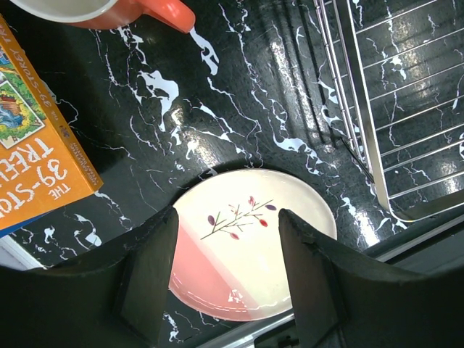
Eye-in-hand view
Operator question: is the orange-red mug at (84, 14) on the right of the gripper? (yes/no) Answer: No
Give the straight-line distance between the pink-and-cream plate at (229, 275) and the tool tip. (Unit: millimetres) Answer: It measures 220 millimetres.
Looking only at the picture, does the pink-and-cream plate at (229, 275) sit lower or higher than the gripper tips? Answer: The pink-and-cream plate at (229, 275) is lower in the picture.
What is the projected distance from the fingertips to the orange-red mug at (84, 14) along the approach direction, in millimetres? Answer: About 83 millimetres.
